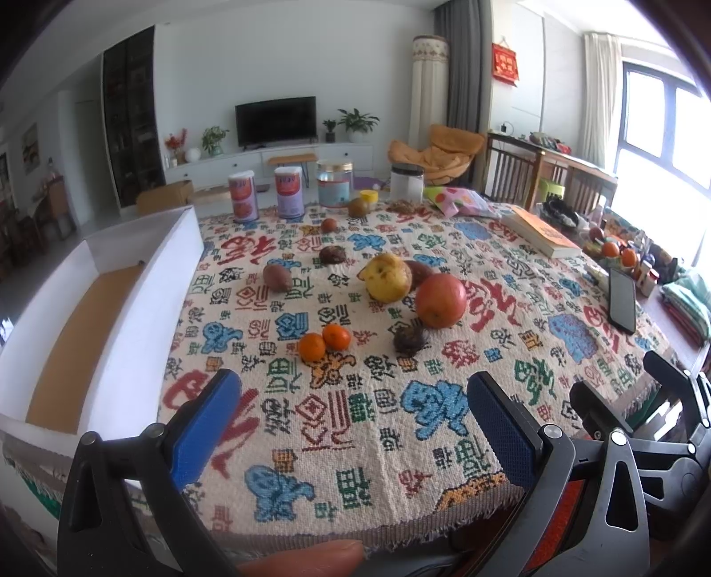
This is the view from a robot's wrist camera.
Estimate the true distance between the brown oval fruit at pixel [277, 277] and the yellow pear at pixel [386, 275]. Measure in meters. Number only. 0.152
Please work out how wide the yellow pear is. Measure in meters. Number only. 0.063
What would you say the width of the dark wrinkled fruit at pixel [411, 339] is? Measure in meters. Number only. 0.039
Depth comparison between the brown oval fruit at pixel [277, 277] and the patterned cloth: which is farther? brown oval fruit
